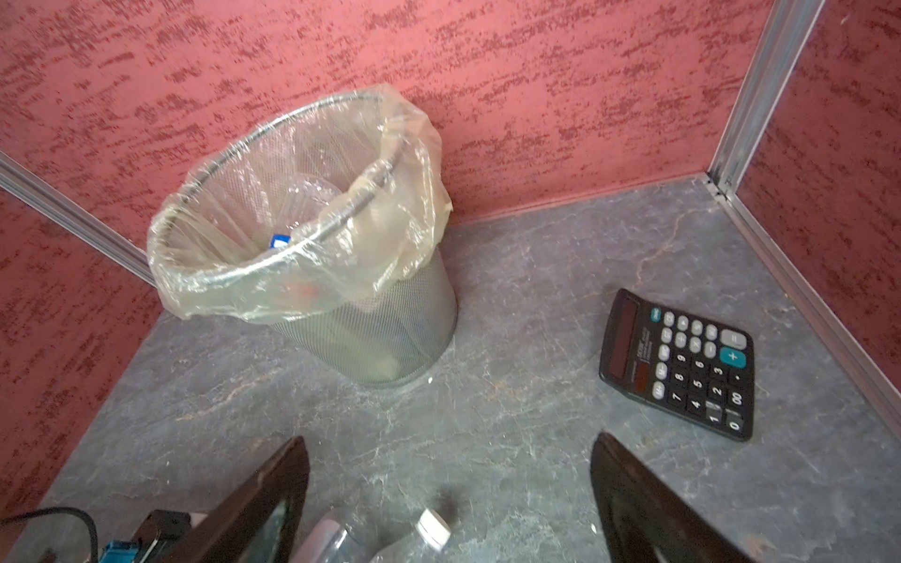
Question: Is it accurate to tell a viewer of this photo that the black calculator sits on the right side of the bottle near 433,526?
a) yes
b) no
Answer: a

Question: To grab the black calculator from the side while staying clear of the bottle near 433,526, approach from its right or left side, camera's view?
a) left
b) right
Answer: b

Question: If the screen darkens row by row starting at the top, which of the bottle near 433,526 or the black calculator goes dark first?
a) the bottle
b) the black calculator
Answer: b

